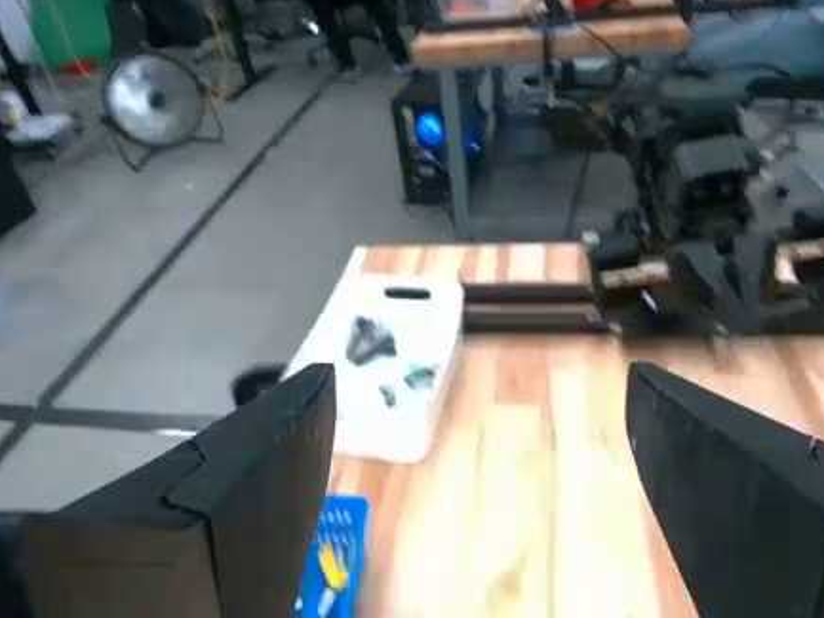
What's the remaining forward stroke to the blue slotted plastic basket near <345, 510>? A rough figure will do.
Around 30 cm to go.
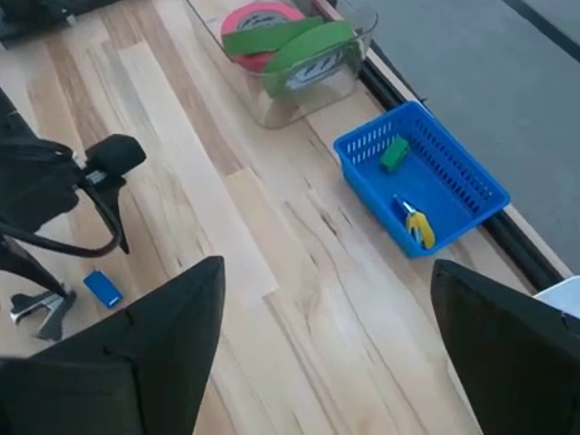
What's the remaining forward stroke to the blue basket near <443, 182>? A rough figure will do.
Around 36 cm to go.
